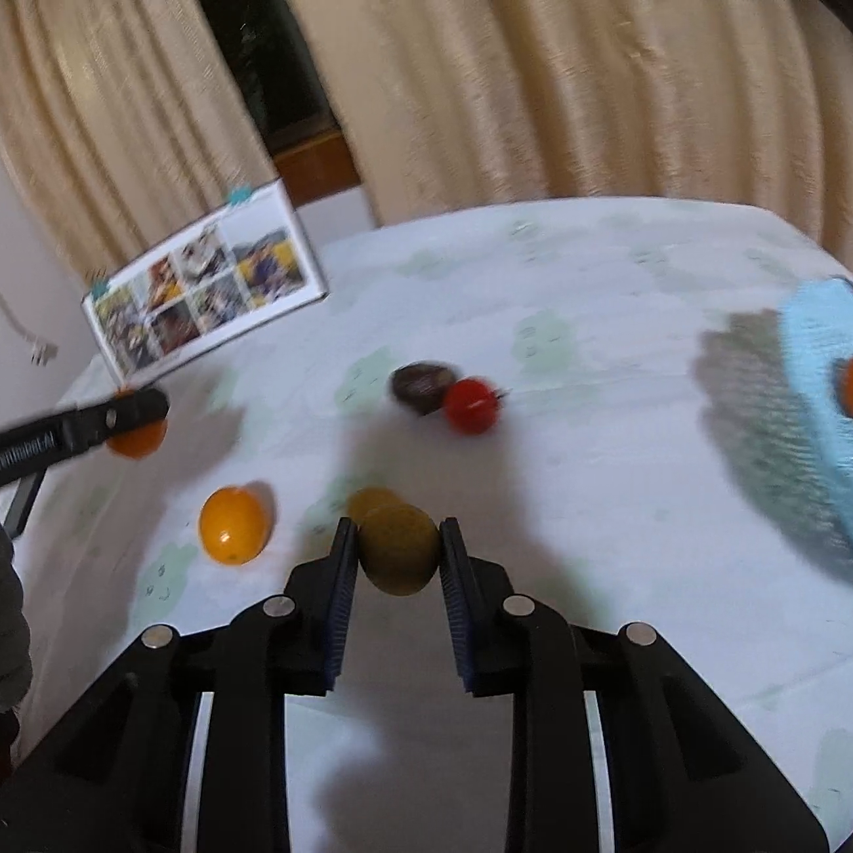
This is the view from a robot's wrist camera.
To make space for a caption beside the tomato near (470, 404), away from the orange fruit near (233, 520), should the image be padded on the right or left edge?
Right.

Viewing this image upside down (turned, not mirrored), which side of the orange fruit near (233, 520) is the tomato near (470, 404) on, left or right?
Left.

